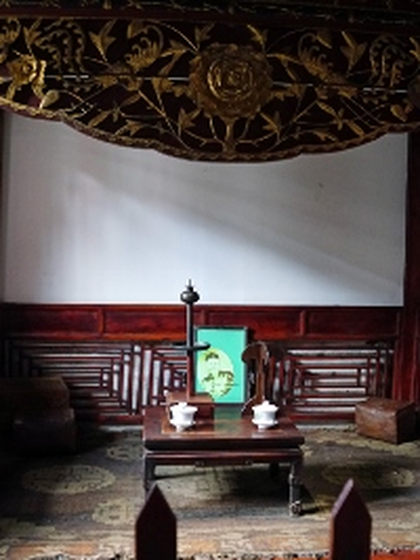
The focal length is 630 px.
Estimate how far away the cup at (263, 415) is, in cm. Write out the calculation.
Endpoints: (265, 400), (265, 428)
Real size ≈ 11.0 cm
Size in pixels = 428 - 400 = 28 px
Distance from the camera = focal length * real size / size in pixels = 630 * 11.0 / 28 = 247.5 cm
